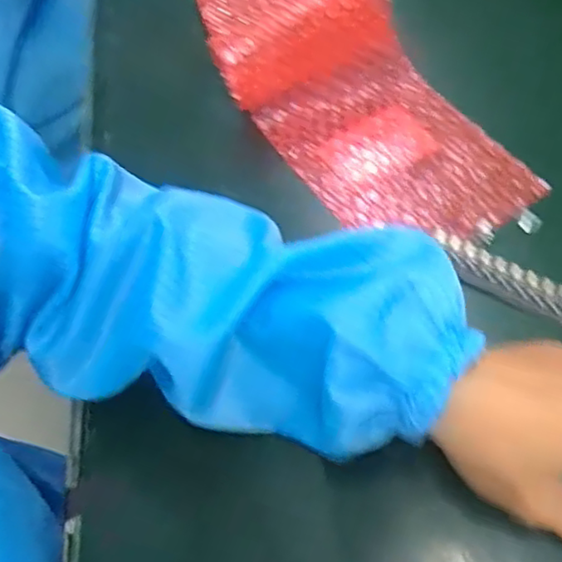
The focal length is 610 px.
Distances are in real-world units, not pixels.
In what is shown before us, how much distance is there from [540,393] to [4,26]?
751 millimetres

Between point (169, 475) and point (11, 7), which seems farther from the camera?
point (11, 7)

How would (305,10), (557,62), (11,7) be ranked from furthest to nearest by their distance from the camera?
(11,7)
(557,62)
(305,10)

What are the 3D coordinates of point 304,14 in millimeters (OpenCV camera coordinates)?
(17, -171, 396)

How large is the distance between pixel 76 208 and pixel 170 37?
0.489 meters

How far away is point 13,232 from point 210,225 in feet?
0.274

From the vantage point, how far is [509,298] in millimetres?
337

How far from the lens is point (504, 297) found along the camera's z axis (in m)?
0.339

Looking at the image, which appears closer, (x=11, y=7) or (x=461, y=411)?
(x=461, y=411)

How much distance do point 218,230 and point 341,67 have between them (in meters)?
0.196

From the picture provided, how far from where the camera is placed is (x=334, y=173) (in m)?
0.409

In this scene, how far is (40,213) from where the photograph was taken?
0.946ft

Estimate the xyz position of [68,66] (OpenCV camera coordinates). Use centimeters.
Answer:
(-24.3, -25.1, 76.8)

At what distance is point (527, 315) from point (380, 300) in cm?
12.6

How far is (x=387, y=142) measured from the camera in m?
0.411

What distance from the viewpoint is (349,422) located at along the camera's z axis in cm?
24.8

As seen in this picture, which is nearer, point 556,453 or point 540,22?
point 556,453

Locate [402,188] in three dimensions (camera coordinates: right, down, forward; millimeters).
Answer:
(80, -60, 391)

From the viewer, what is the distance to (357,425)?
0.247 metres

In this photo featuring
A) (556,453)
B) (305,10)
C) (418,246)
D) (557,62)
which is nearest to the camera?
(556,453)

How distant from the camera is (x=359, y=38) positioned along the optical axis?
420mm

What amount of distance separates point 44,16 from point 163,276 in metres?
0.595

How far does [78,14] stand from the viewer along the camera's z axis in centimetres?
74.2
